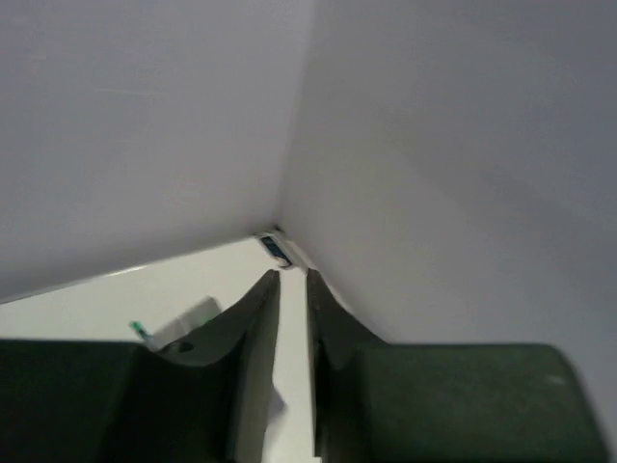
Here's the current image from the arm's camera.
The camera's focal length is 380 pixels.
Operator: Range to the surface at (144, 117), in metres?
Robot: Roughly 0.579 m from the viewpoint.
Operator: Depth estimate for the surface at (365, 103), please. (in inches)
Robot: 23.0 in, roughly.
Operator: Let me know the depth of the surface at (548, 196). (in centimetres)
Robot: 40.9 cm or so.
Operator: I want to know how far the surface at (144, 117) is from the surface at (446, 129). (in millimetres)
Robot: 445 mm or so.
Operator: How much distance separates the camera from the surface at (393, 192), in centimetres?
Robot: Estimated at 58.9 cm.
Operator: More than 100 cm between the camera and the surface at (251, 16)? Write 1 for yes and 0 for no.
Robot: 0
